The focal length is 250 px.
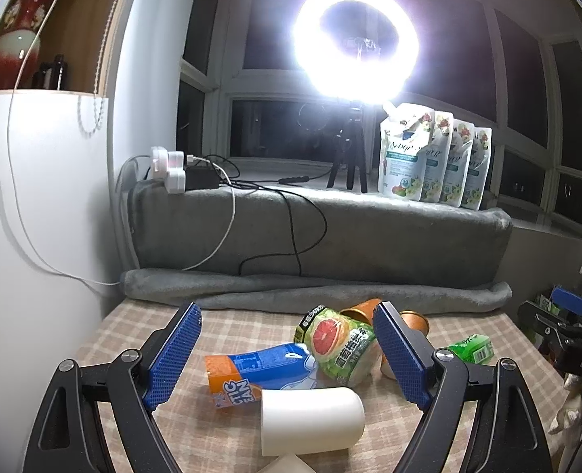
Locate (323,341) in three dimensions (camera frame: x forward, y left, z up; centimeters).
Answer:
(27.0, -3.8, -12.2)

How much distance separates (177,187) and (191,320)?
0.334 m

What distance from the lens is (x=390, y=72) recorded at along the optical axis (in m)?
0.399

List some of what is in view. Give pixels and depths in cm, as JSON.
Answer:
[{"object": "power strip", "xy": [179, 171], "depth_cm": 37.7}, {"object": "plain white cup", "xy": [312, 418], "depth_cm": 17.1}, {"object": "grapefruit-printed cup", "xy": [340, 344], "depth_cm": 25.6}]

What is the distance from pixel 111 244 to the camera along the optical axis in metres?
0.410

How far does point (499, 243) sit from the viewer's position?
0.409 meters

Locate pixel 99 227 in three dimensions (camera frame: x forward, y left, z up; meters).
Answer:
(0.369, 0.363, 0.018)

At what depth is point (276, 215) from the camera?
40.0 cm

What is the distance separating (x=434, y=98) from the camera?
976mm

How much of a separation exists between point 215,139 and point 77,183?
0.804 m

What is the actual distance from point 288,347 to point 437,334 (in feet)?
0.921

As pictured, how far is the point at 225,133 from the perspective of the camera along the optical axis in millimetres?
1042

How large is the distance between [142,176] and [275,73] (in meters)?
0.787

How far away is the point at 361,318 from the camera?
1.034 ft

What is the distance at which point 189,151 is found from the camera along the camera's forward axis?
0.968 metres

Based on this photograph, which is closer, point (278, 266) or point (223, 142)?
point (278, 266)

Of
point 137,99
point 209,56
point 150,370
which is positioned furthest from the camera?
point 209,56

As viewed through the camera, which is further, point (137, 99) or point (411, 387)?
point (137, 99)
